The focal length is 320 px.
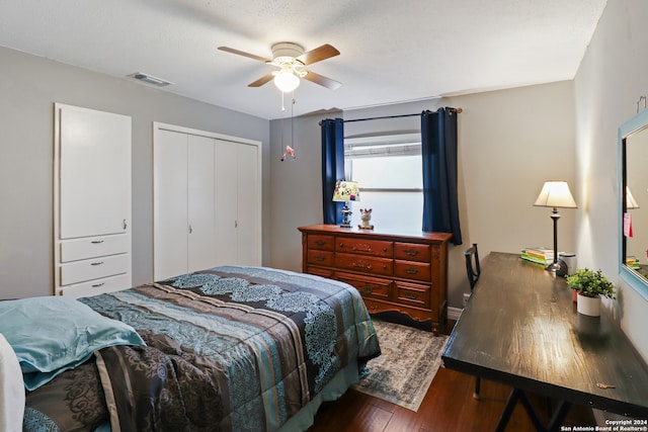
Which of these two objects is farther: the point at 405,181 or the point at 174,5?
the point at 405,181

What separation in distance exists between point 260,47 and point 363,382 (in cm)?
254

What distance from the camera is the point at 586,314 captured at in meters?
1.56

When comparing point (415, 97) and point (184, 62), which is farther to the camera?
point (415, 97)

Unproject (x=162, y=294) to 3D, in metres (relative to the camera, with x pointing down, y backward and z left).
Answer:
(0.50, -2.04, 1.02)

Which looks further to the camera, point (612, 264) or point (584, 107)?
point (584, 107)

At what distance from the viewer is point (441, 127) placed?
11.2ft

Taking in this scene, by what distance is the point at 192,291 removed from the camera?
210 centimetres

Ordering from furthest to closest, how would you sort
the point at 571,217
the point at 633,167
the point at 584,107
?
the point at 571,217
the point at 584,107
the point at 633,167

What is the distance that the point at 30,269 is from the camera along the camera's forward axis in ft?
8.50

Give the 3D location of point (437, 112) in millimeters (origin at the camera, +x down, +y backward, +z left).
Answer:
(-1098, -3438, -1211)

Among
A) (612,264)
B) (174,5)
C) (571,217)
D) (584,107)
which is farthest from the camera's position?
(571,217)

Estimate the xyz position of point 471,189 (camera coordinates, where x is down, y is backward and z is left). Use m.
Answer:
(-0.28, -3.41, -1.56)

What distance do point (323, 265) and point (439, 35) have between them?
249 cm

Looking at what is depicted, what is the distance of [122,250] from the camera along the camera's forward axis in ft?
10.3

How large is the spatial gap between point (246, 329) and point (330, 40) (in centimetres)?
194

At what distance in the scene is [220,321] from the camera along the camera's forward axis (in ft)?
5.43

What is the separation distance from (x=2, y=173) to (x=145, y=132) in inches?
46.7

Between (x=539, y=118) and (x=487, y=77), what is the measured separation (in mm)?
676

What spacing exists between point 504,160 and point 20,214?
14.0 feet

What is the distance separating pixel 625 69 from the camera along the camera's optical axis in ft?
4.59

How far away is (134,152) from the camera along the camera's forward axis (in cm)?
322

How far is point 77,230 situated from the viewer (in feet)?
9.27
